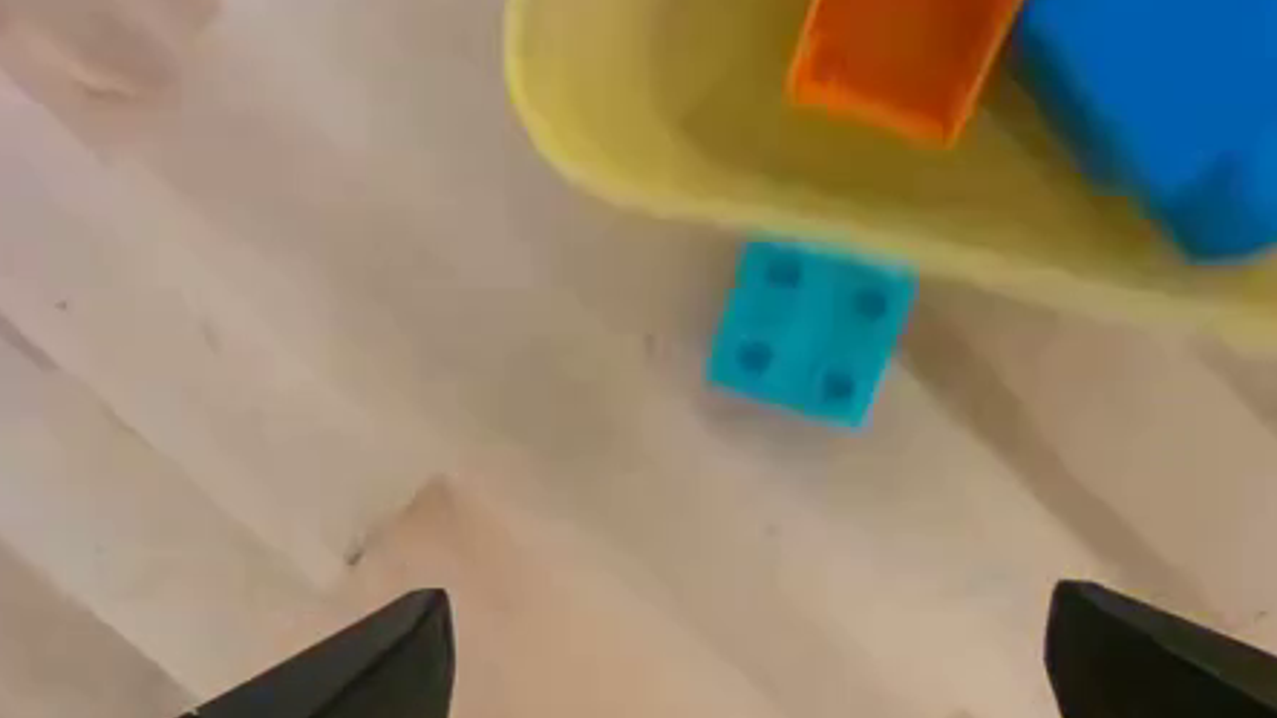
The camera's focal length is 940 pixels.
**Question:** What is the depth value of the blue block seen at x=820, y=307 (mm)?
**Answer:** 171mm

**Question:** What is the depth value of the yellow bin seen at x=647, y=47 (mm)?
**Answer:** 180mm

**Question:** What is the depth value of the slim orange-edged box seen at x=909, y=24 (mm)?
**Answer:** 154mm

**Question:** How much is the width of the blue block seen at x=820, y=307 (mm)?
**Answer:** 31mm

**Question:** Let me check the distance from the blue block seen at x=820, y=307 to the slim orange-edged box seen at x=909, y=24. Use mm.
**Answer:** 49mm

